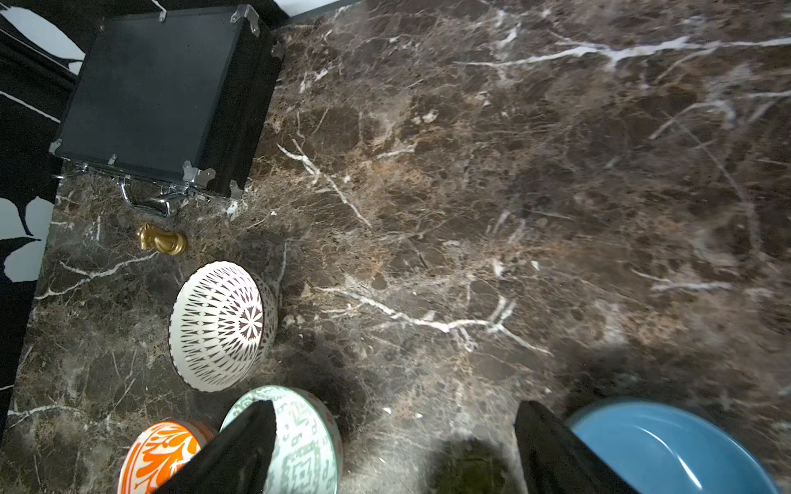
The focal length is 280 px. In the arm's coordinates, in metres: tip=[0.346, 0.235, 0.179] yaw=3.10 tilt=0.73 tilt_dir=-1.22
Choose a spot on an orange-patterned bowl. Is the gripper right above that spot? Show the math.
Orange-patterned bowl: pixel (169, 443)
Spot straight below the gripper: (452, 352)
Offset right in the picture: about -0.284 m
Offset up in the picture: about -0.091 m
Picture right, in the arm's axes = (cos(yaw), sin(yaw)) = (cos(3.10), sin(3.10)) = (-0.999, 0.042)
Picture up, in the arm's axes = (-sin(yaw), cos(yaw)) = (-0.042, -0.999)
Move = offset right * picture right + offset up * picture up = -0.284 * (-0.999, 0.042) + (-0.091) * (-0.042, -0.999) = (0.288, 0.079) m
Goal = tip + move = (0.346, 0.235) + (0.288, 0.079) = (0.634, 0.314) m
Length of the move = sqrt(0.288^2 + 0.079^2) = 0.299 m
Lined up (within 0.02 m)? 0.299 >= 0.02, so no
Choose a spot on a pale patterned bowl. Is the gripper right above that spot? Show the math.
Pale patterned bowl: pixel (223, 323)
Spot straight below the gripper: (452, 352)
Offset right in the picture: about -0.224 m
Offset up in the picture: about 0.022 m
Picture right, in the arm's axes = (cos(yaw), sin(yaw)) = (cos(3.10), sin(3.10)) = (-0.999, 0.042)
Picture up, in the arm's axes = (-sin(yaw), cos(yaw)) = (-0.042, -0.999)
Move = offset right * picture right + offset up * picture up = -0.224 * (-0.999, 0.042) + 0.022 * (-0.042, -0.999) = (0.223, -0.031) m
Goal = tip + move = (0.346, 0.235) + (0.223, -0.031) = (0.569, 0.204) m
Length of the move = sqrt(0.223^2 + (-0.031)^2) = 0.225 m
Lined up (within 0.02 m)? 0.225 >= 0.02, so no
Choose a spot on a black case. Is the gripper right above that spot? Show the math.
Black case: pixel (169, 103)
Spot straight below the gripper: (452, 352)
Offset right in the picture: about -0.303 m
Offset up in the picture: about 0.253 m
Picture right, in the arm's axes = (cos(yaw), sin(yaw)) = (cos(3.10), sin(3.10)) = (-0.999, 0.042)
Picture up, in the arm's axes = (-sin(yaw), cos(yaw)) = (-0.042, -0.999)
Move = offset right * picture right + offset up * picture up = -0.303 * (-0.999, 0.042) + 0.253 * (-0.042, -0.999) = (0.292, -0.265) m
Goal = tip + move = (0.346, 0.235) + (0.292, -0.265) = (0.638, -0.030) m
Length of the move = sqrt(0.292^2 + (-0.265)^2) = 0.394 m
Lined up (within 0.02 m)? 0.394 >= 0.02, so no
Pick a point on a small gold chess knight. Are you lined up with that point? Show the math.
Small gold chess knight: pixel (169, 242)
Spot straight below the gripper: (452, 352)
Offset right in the picture: about -0.340 m
Offset up in the picture: about 0.112 m
Picture right, in the arm's axes = (cos(yaw), sin(yaw)) = (cos(3.10), sin(3.10)) = (-0.999, 0.042)
Picture up, in the arm's axes = (-sin(yaw), cos(yaw)) = (-0.042, -0.999)
Move = offset right * picture right + offset up * picture up = -0.340 * (-0.999, 0.042) + 0.112 * (-0.042, -0.999) = (0.335, -0.126) m
Goal = tip + move = (0.346, 0.235) + (0.335, -0.126) = (0.681, 0.109) m
Length of the move = sqrt(0.335^2 + (-0.126)^2) = 0.358 m
Lined up (within 0.02 m)? 0.358 >= 0.02, so no
